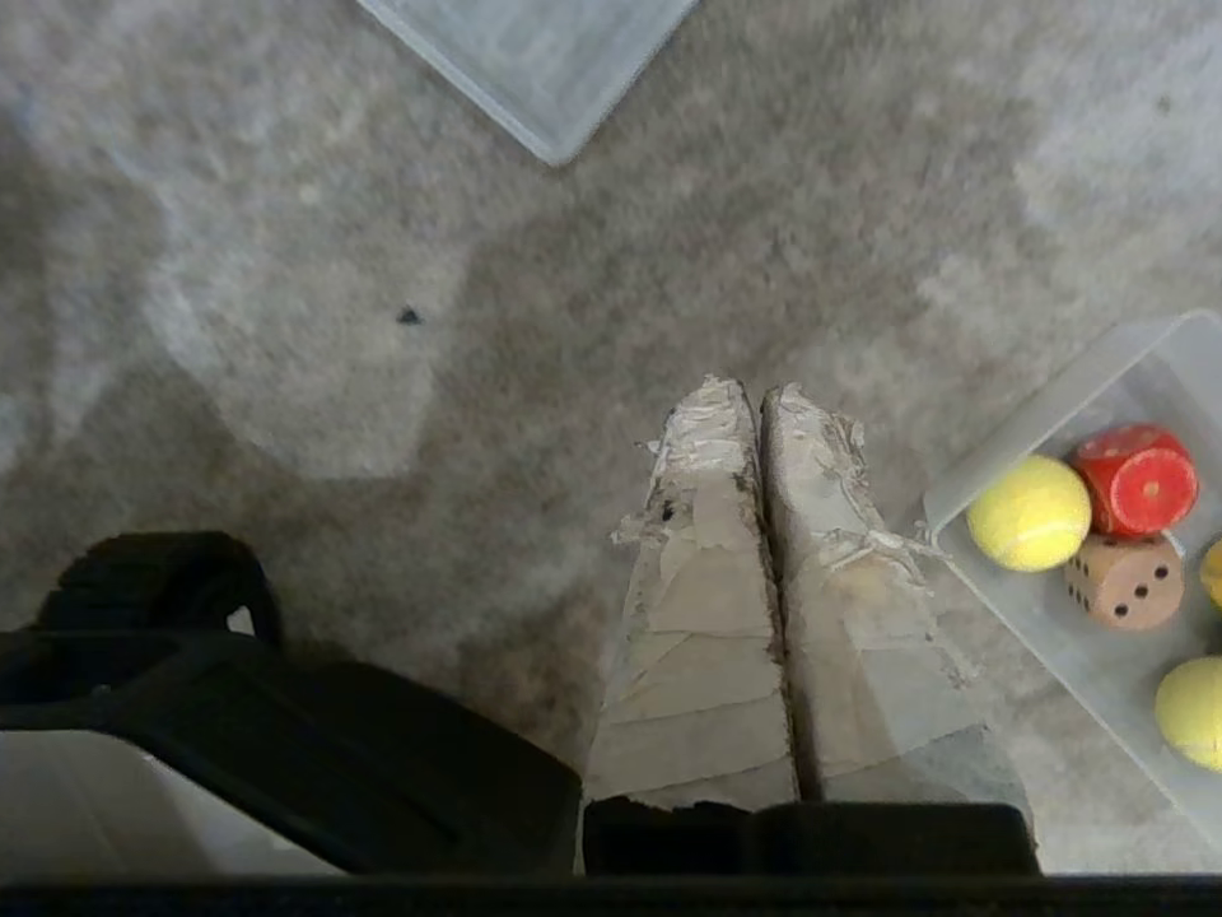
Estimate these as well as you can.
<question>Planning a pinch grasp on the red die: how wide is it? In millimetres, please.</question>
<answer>54 millimetres.</answer>
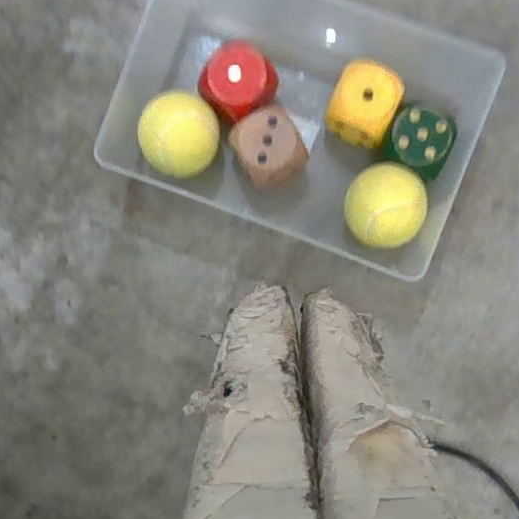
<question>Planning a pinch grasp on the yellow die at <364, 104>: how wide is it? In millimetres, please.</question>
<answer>49 millimetres.</answer>
